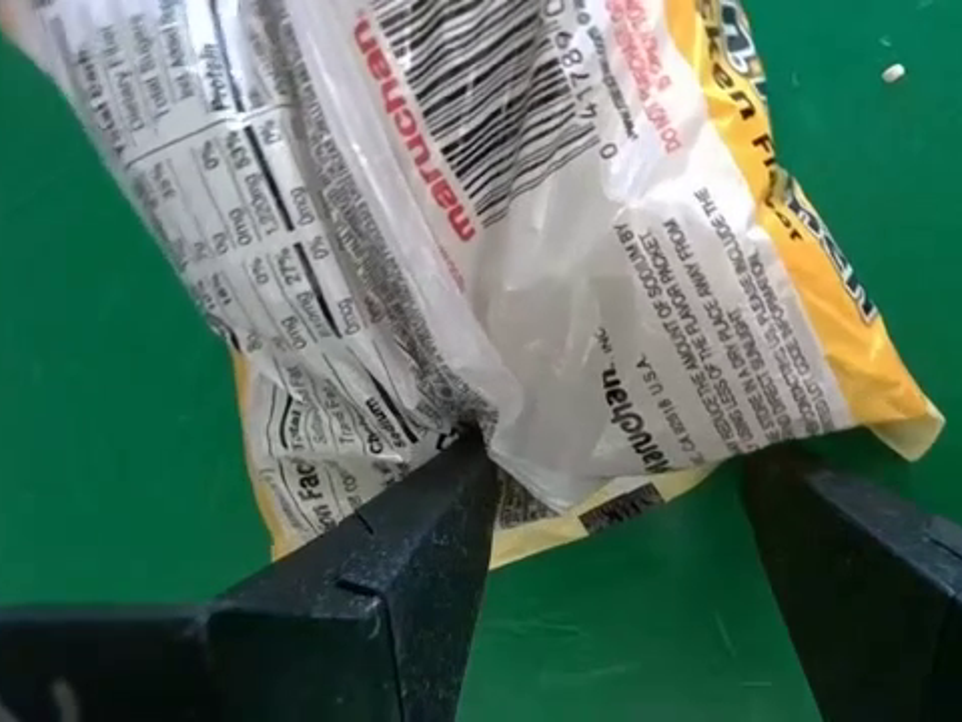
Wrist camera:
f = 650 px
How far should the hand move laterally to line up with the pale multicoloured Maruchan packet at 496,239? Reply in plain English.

To be in line with the pale multicoloured Maruchan packet at 496,239, the fingertips should slide 0.021 m to the left.

